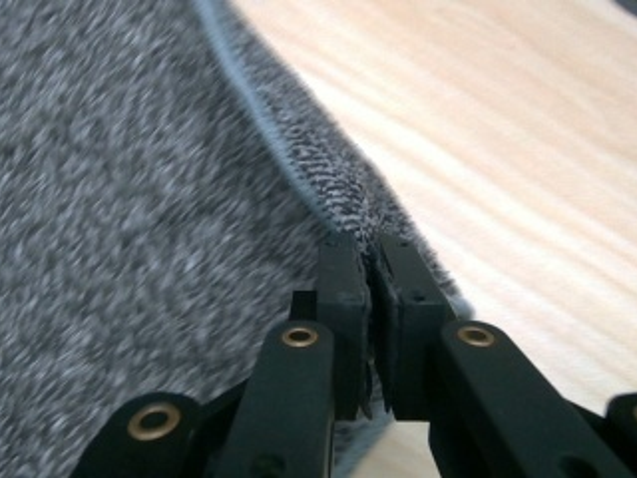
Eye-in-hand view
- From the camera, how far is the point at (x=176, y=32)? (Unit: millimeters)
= 167
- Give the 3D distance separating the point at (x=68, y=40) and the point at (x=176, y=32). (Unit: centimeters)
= 3.9
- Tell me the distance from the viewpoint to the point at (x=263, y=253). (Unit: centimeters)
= 11.7
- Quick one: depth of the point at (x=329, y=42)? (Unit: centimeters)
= 17.5
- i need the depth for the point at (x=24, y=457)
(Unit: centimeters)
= 11.0
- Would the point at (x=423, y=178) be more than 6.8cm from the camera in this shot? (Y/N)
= Y
